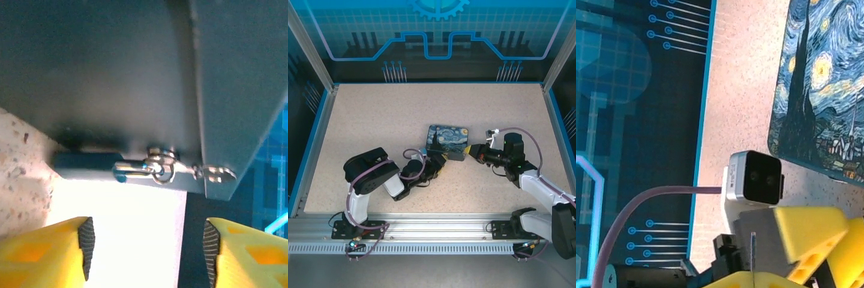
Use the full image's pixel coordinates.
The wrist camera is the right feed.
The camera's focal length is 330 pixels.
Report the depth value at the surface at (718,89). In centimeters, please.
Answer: 67.6 cm.
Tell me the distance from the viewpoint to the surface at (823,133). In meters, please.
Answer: 0.191 m.
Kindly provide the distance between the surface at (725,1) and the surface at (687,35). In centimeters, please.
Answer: 16.0 cm.
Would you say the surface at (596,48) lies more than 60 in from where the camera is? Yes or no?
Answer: No.
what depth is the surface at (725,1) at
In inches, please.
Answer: 27.6 in.
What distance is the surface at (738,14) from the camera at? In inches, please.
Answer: 24.1 in.
